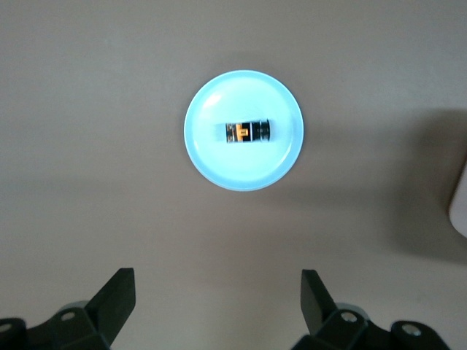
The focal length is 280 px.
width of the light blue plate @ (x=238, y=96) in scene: 0.186 m
